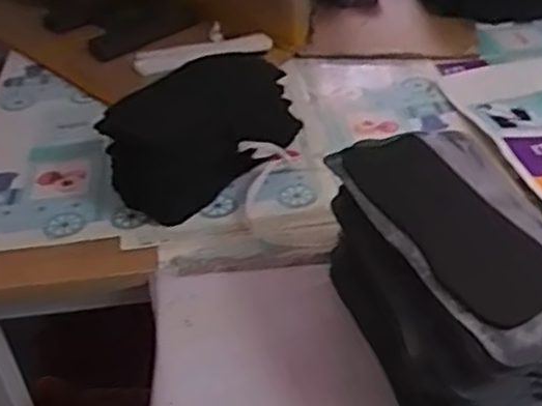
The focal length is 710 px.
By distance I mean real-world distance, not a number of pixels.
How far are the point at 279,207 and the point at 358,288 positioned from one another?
0.150 meters

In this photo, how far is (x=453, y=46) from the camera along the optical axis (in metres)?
0.943

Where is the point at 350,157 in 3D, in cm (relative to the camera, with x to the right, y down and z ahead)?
(6.3, -3.5, 55.8)

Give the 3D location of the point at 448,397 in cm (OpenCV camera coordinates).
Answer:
(10.2, 11.2, 40.8)

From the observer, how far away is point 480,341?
38.5 centimetres

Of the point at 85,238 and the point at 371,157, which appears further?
the point at 85,238

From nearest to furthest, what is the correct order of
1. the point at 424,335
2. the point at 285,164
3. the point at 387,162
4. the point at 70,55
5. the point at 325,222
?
the point at 424,335 → the point at 387,162 → the point at 325,222 → the point at 285,164 → the point at 70,55

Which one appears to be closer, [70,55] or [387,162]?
[387,162]

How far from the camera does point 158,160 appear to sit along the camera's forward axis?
703 millimetres

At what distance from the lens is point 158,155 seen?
2.297 ft

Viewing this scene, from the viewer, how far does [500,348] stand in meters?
0.378

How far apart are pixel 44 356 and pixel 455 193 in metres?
0.598

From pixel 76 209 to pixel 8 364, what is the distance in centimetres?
19.7

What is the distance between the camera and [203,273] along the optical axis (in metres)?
0.646

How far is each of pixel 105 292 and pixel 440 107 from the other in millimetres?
433

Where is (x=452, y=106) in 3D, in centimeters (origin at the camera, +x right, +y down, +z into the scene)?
(21.1, -11.3, 82.4)

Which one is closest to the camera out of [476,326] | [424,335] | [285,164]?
[476,326]

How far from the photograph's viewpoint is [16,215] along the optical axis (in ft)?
2.483

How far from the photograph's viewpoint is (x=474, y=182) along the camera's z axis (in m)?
0.498

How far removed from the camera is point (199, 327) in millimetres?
586

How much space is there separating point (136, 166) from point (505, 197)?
37.2 centimetres

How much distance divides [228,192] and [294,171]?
0.076m

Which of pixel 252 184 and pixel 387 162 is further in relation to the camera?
pixel 252 184
